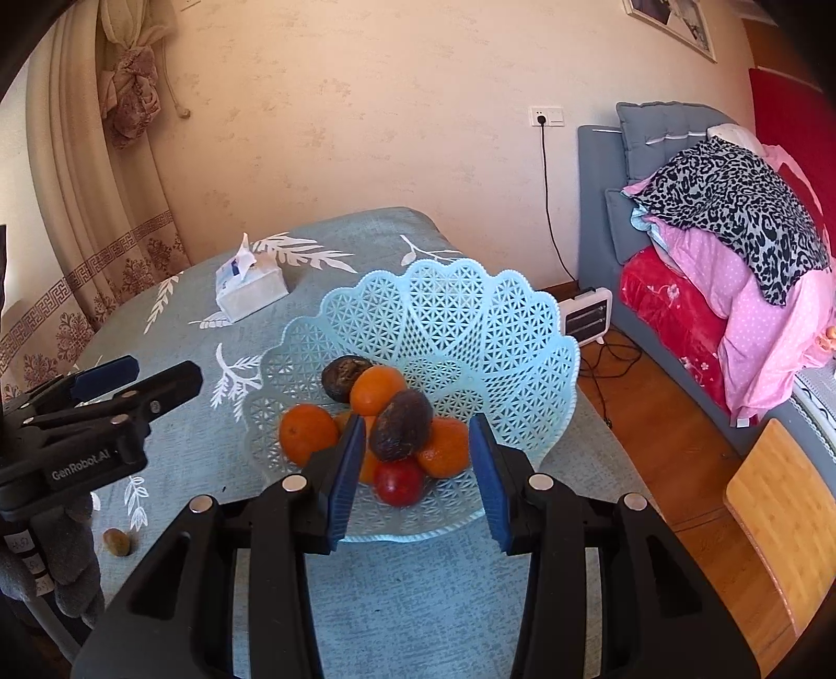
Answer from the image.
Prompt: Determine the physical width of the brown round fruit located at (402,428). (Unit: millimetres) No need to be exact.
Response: 26 millimetres.

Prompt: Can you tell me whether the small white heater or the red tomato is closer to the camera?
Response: The red tomato.

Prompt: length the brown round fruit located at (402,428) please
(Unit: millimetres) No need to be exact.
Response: 38 millimetres.

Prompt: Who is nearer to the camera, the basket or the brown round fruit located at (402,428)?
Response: The brown round fruit.

